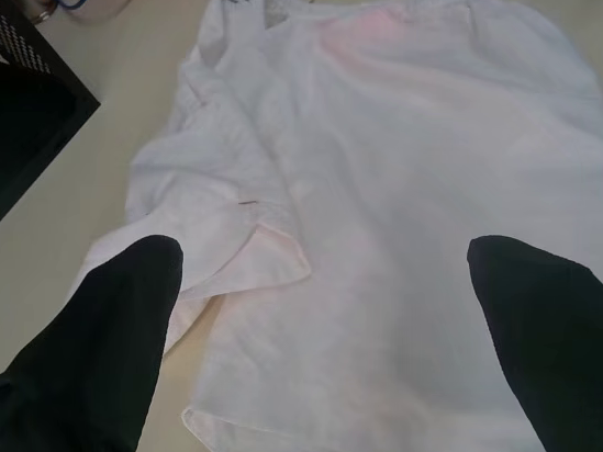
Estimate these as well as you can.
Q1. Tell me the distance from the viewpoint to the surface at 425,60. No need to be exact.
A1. 30 centimeters

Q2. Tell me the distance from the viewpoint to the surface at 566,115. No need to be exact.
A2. 26 centimeters

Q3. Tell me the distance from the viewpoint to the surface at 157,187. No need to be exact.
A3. 25 centimeters

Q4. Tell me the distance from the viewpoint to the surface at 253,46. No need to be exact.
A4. 35 centimeters

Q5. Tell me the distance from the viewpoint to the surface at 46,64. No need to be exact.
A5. 35 centimeters

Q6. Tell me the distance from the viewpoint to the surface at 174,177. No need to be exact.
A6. 25 centimeters

